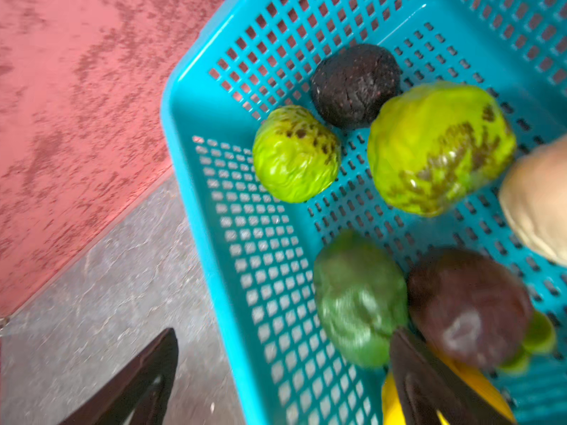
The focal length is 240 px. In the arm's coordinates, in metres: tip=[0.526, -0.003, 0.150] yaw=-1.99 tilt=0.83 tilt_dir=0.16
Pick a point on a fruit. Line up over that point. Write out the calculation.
Fruit: pixel (438, 147)
Where the gripper would land: (331, 311)
Error right in the picture: about 0.065 m
Error up in the picture: about 0.084 m
Picture right, in the arm's axes = (cos(yaw), sin(yaw)) = (cos(-1.99), sin(-1.99)) = (-0.407, -0.913)
Picture up, in the arm's axes = (-sin(yaw), cos(yaw)) = (0.913, -0.407)
Move = error right * picture right + error up * picture up = 0.065 * (-0.407, -0.913) + 0.084 * (0.913, -0.407) = (0.050, -0.094) m
Goal = tip + move = (0.526, -0.003) + (0.050, -0.094) = (0.576, -0.097) m
Distance to move = sqrt(0.050^2 + (-0.094)^2) = 0.106 m
Already lined up (within 0.02 m)? 0.106 >= 0.02, so no
